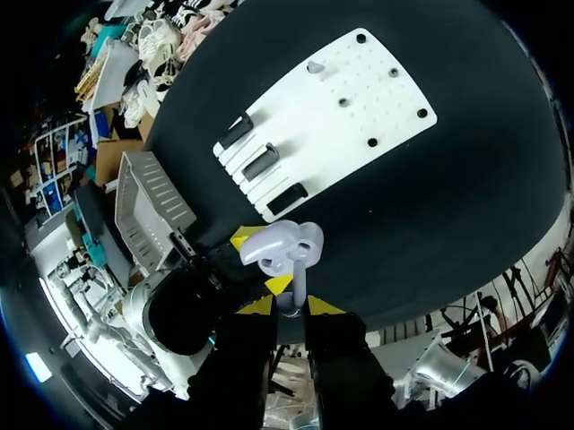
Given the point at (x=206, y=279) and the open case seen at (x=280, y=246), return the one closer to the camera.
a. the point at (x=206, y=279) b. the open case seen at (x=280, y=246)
b
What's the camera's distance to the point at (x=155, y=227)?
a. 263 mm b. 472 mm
b
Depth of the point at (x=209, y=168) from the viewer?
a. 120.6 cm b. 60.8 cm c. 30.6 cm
c
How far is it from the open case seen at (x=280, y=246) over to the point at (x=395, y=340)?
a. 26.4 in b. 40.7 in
a
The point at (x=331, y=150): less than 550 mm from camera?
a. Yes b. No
a
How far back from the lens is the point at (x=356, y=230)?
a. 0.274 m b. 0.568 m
a
